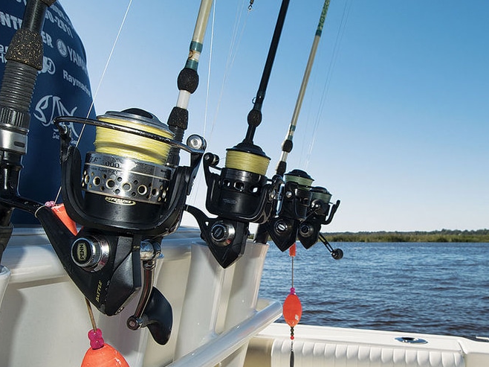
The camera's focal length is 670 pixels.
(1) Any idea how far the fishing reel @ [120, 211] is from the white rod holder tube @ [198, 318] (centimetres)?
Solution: 31.8 centimetres
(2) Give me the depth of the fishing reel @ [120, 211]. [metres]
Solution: 0.483 metres
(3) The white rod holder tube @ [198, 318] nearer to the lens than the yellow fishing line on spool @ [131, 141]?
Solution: No
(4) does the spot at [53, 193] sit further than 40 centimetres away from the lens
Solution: Yes
